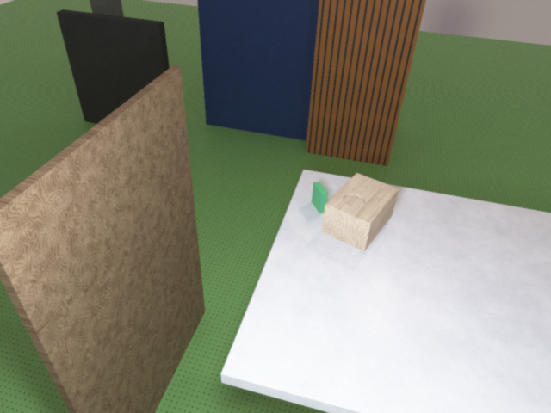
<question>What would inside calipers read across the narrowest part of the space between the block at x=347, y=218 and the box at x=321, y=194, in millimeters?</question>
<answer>27 mm.</answer>
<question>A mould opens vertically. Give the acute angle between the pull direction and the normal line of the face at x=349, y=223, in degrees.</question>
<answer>90 deg.</answer>
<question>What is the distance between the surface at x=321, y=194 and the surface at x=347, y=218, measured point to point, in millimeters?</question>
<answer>109 mm.</answer>
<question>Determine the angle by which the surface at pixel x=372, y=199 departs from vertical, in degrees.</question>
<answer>90 deg.</answer>
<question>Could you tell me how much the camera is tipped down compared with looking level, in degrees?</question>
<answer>38 deg.</answer>
